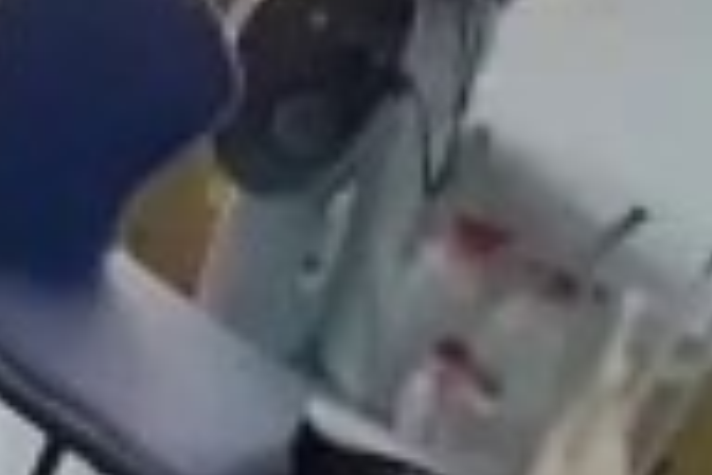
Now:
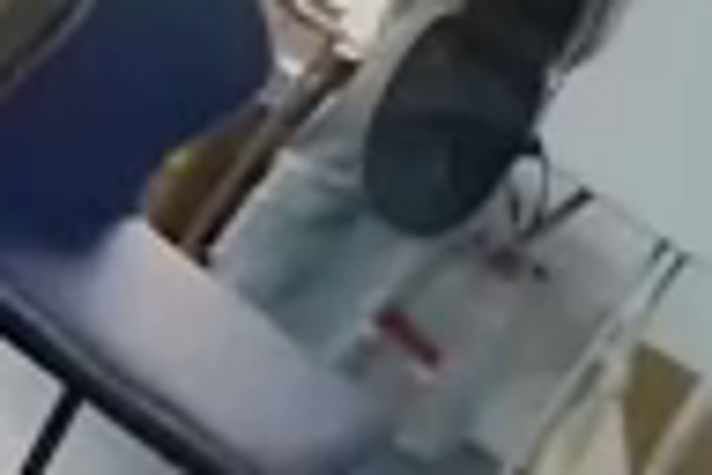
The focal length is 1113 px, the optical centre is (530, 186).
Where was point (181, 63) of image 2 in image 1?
[116, 82]
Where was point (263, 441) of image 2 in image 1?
[188, 449]
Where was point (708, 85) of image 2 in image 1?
out of view
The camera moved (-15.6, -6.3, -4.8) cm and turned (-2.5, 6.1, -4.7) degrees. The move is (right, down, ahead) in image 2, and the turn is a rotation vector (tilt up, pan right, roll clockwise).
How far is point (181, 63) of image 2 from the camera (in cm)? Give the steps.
Same point in image 1: (116, 82)
Lens distortion: too large to triangulate
Depth: about 108.3 cm
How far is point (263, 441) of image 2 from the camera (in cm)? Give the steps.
Same point in image 1: (188, 449)
Lens distortion: too large to triangulate
Depth: about 87.5 cm
